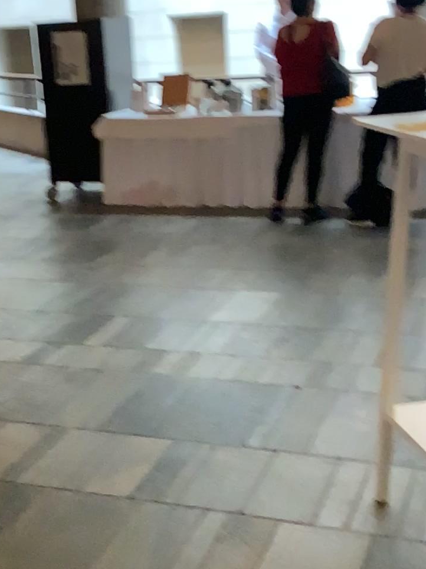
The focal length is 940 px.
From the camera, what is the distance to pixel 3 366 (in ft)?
14.0

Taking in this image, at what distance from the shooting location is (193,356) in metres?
4.27

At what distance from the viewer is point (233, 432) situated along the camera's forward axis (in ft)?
11.4

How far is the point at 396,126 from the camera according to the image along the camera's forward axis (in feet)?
8.39

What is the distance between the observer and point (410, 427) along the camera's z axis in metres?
2.68

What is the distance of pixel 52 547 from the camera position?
2765 millimetres

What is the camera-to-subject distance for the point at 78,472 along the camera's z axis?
322 centimetres

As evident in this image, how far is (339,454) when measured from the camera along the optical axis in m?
3.27
